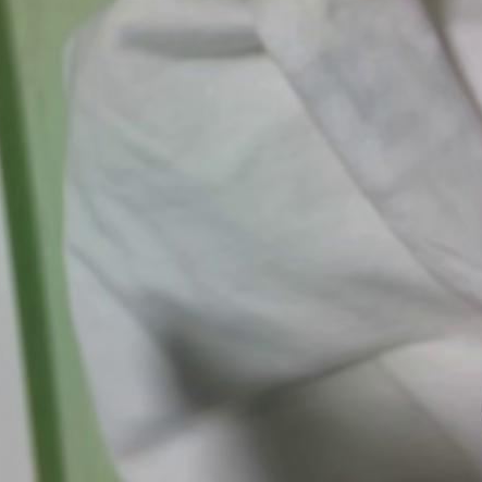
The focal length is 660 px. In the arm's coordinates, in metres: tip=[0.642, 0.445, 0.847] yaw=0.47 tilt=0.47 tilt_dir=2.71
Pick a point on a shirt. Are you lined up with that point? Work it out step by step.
Shirt: at (249, 243)
Going straight down, the gripper lands at: (293, 300)
Error right in the image ≈ -0.015 m
Error up in the image ≈ 0.020 m
Image right, in the arm's axes = (cos(yaw), sin(yaw)) = (cos(0.47), sin(0.47)) = (0.892, 0.453)
Image up, in the arm's axes = (-sin(yaw), cos(yaw)) = (-0.453, 0.892)
Move = error right * image right + error up * image up = -0.015 * (0.892, 0.453) + 0.020 * (-0.453, 0.892) = (-0.022, 0.011) m
Goal = tip + move = (0.642, 0.445) + (-0.022, 0.011) = (0.620, 0.456) m
Distance to move = sqrt((-0.022)^2 + 0.011^2) = 0.025 m
Lined up (within 0.02 m)? 0.025 >= 0.02, so no
